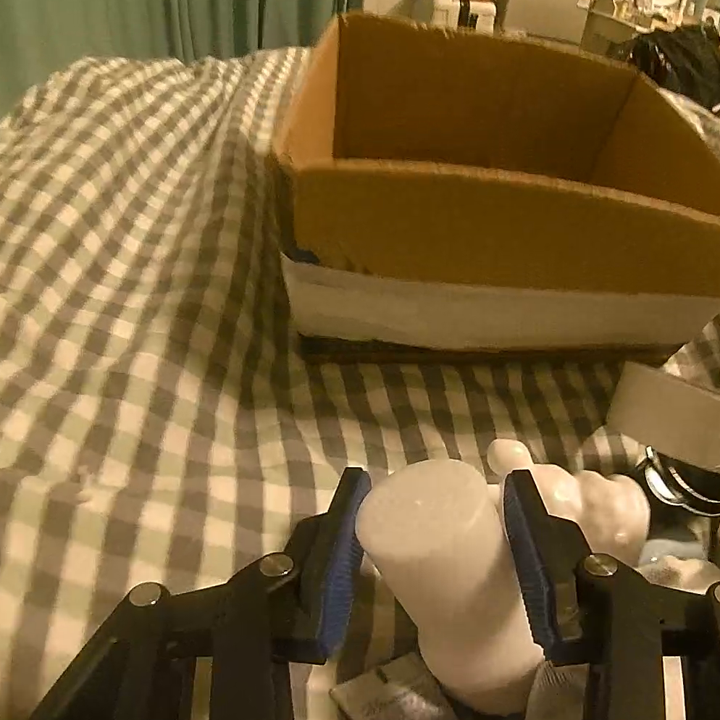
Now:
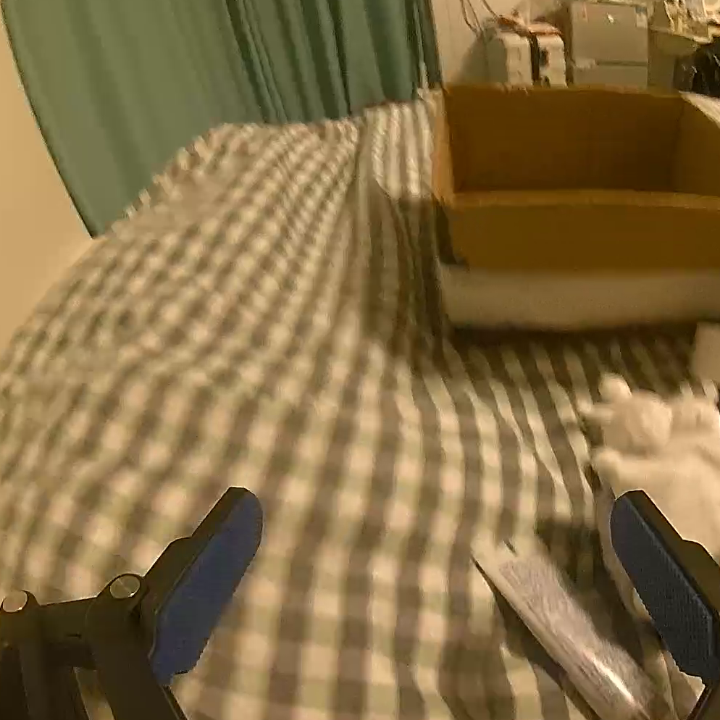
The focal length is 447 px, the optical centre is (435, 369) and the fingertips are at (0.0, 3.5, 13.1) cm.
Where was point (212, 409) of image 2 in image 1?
out of view
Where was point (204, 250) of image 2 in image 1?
[2, 226]
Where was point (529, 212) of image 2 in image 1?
[415, 186]
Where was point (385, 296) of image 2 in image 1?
[211, 294]
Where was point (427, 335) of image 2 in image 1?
[266, 344]
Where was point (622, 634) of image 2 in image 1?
out of view
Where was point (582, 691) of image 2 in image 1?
out of view
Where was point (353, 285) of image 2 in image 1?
[176, 273]
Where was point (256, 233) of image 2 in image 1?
[66, 199]
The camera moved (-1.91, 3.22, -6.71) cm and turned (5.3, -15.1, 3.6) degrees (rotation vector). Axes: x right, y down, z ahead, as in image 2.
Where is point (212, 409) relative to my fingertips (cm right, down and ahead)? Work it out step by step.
In image 1: out of view, so can't triangulate
Depth: about 15.7 cm
Right of the camera: about -8.6 cm
Down from the camera: about 1.5 cm
From the fingertips = (right, down, depth) - fingertips = (-8.6, 1.5, 15.7) - (0.0, 3.5, 13.1) = (-8.6, -2.0, 2.6) cm
If I closed now, would that point be between the fingertips? no
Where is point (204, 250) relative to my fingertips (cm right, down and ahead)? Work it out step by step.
In image 1: (2, 226)
Lens distortion: too large to triangulate
Depth: about 23.5 cm
Right of the camera: about -13.8 cm
Down from the camera: about -7.1 cm
From the fingertips = (right, down, depth) - fingertips = (-13.8, -7.1, 23.5) - (0.0, 3.5, 13.1) = (-13.8, -10.6, 10.4) cm
If I closed now, would that point be between the fingertips? no
